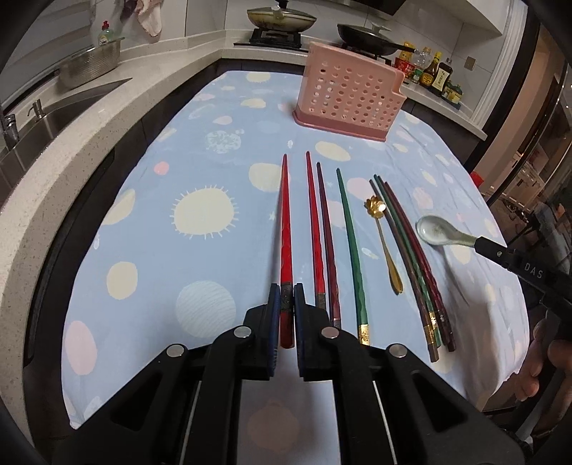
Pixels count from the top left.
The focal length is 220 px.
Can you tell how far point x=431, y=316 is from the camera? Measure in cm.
I'd estimate 17.7 centimeters.
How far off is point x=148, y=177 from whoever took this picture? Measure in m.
It's roughly 0.216 meters from the lens.
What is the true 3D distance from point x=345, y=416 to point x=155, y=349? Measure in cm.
14.7 centimeters
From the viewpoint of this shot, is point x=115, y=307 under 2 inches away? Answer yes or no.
no
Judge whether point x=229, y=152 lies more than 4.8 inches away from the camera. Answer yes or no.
yes
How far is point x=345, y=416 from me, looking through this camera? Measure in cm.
Estimated at 4.1 centimeters.
